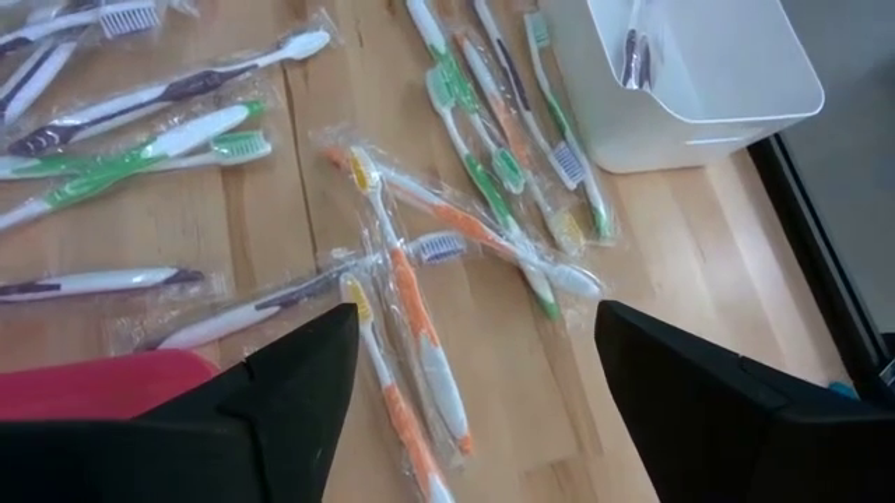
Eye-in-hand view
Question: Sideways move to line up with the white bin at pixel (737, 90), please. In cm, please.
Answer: right by 21 cm

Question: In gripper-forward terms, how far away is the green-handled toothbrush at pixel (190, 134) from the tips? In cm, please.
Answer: about 16 cm

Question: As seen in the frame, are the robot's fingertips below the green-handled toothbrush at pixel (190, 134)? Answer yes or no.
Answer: yes

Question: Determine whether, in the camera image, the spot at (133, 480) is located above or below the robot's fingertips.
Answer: below

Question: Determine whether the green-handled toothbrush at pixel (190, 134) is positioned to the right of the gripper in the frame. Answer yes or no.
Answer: no

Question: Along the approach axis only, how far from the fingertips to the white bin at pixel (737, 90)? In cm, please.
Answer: about 26 cm

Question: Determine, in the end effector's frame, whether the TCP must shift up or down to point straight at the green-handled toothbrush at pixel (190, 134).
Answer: up

